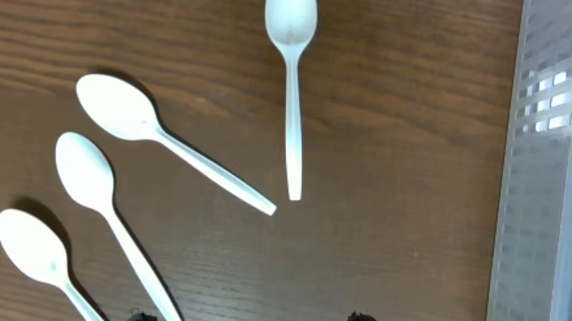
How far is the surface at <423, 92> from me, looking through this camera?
32.4 cm
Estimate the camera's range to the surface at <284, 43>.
31.2 cm
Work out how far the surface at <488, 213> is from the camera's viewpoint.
32.1 cm
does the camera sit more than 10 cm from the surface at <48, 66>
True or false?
true
